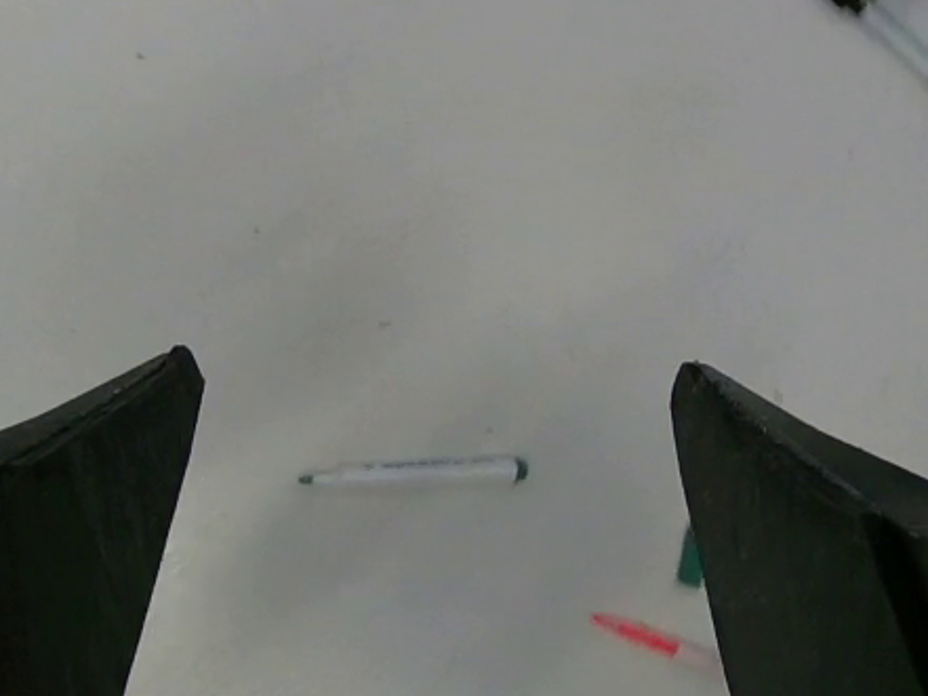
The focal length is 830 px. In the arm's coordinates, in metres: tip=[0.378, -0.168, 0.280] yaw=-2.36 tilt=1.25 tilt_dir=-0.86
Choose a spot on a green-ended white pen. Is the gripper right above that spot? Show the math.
Green-ended white pen: pixel (493, 465)
Going straight down, the gripper lands at: (334, 506)
Error right in the picture ≈ 0.076 m
Error up in the picture ≈ 0.022 m
Picture right, in the arm's axes = (cos(yaw), sin(yaw)) = (cos(-2.36), sin(-2.36)) = (-0.710, -0.704)
Picture up, in the arm's axes = (-sin(yaw), cos(yaw)) = (0.704, -0.710)
Move = error right × picture right + error up × picture up = 0.076 × (-0.710, -0.704) + 0.022 × (0.704, -0.710) = (-0.038, -0.069) m
New position = tip + move = (0.378, -0.168) + (-0.038, -0.069) = (0.340, -0.237) m
Distance to move = √((-0.038)² + (-0.069)²) = 0.079 m
Lined up (within 0.02 m)? 0.079 ≥ 0.02, so no
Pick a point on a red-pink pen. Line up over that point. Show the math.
Red-pink pen: pixel (674, 648)
Going straight down, the gripper lands at: (334, 506)
Error right in the picture ≈ 0.171 m
Error up in the picture ≈ -0.063 m
Picture right, in the arm's axes = (cos(yaw), sin(yaw)) = (cos(-2.36), sin(-2.36)) = (-0.710, -0.704)
Picture up, in the arm's axes = (-sin(yaw), cos(yaw)) = (0.704, -0.710)
Move = error right × picture right + error up × picture up = 0.171 × (-0.710, -0.704) + (-0.063) × (0.704, -0.710) = (-0.166, -0.076) m
New position = tip + move = (0.378, -0.168) + (-0.166, -0.076) = (0.212, -0.244) m
Distance to move = √((-0.166)² + (-0.076)²) = 0.183 m
Lined up already (within 0.02 m)? 0.183 ≥ 0.02, so no
